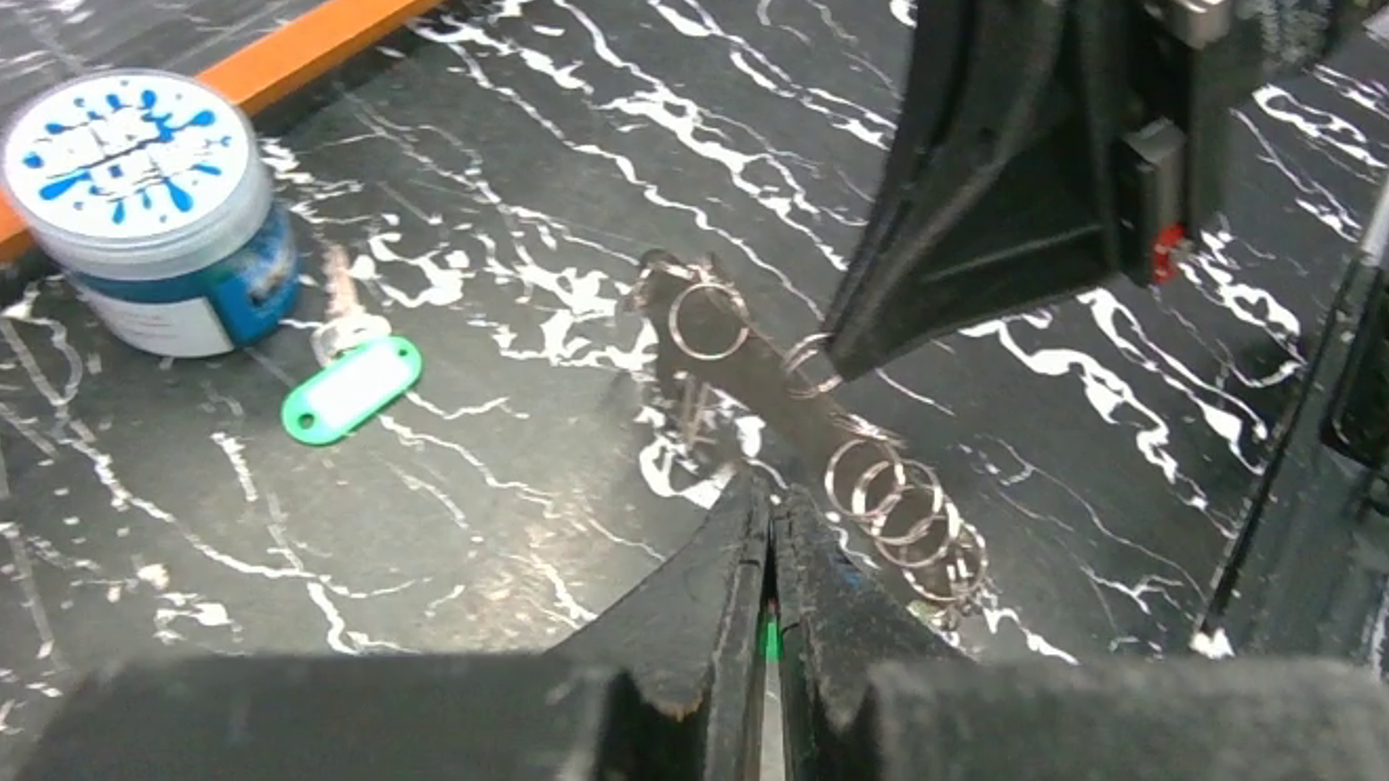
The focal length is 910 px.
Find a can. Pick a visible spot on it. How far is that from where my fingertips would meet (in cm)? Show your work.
Where the fingertips would meet: at (768, 494), depth ≈ 14.9 cm
Can: at (133, 182), depth ≈ 25.8 cm
Ahead = object depth - fingertip depth = 25.8 - 14.9 = 10.9 cm
Right of the fingertips ≈ -18.4 cm
Down from the fingertips ≈ -7.6 cm
Straight-line distance = √(ahead² + right² + down²) = √(10.9² + (-18.4)² + (-7.6)²) = 22.7 cm
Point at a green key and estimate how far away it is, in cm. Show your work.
Position in the image: (337, 398)
Opposite edges: (291, 432), (413, 346)
Size in pixels = √((413 - 291)² + (432 - 346)²) = 149 px
Real size ≈ 4.9 cm
Distance = focal length × real size / size in pixels = 910 × 4.9 / 149 = 29.9 cm
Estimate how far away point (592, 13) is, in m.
0.422
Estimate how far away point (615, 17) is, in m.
0.425
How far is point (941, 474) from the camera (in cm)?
36.4
